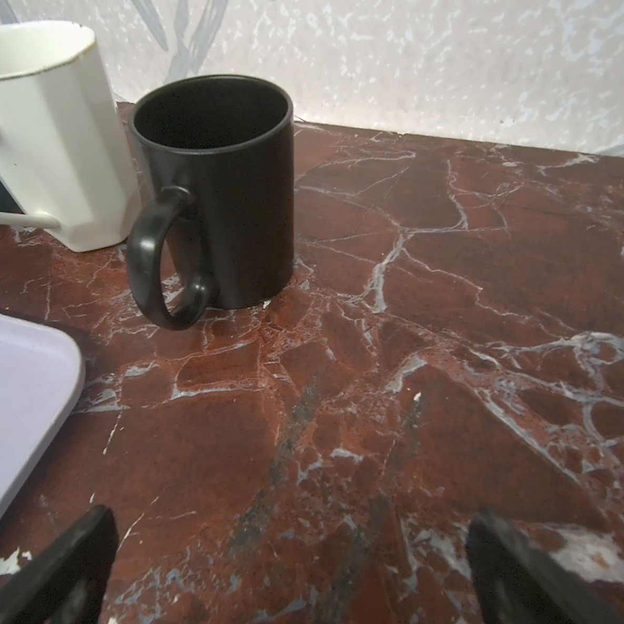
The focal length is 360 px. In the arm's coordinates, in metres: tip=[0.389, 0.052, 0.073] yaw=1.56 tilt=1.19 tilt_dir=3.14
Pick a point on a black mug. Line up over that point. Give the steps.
Black mug: at (226, 191)
Spot straight below the gripper: (285, 567)
Offset right in the image ≈ -0.024 m
Offset up in the image ≈ 0.126 m
Image right, in the arm's axes = (cos(yaw), sin(yaw)) = (cos(1.56), sin(1.56)) = (0.011, 1.000)
Image up, in the arm's axes = (-sin(yaw), cos(yaw)) = (-1.000, 0.011)
Move = offset right × image right + offset up × image up = -0.024 × (0.011, 1.000) + 0.126 × (-1.000, 0.011) = (-0.126, -0.023) m
Target = tip + move = (0.389, 0.052) + (-0.126, -0.023) = (0.263, 0.029) m
Length of the move = √((-0.126)² + (-0.023)²) = 0.128 m
Already lined up (within 0.02 m)? 0.128 ≥ 0.02, so no
